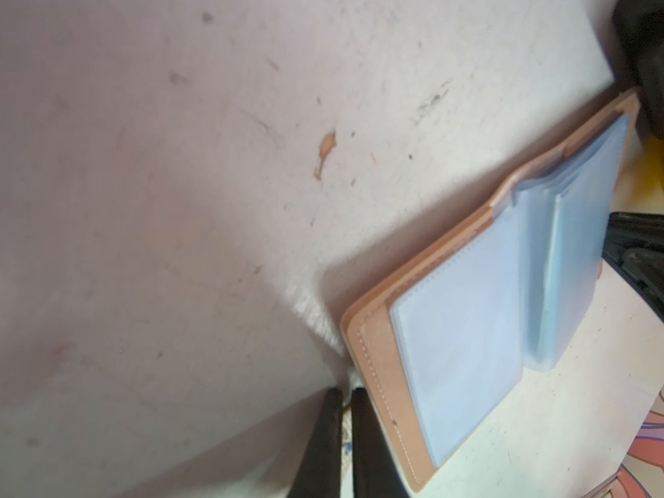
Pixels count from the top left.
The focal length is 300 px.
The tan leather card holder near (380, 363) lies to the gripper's right.
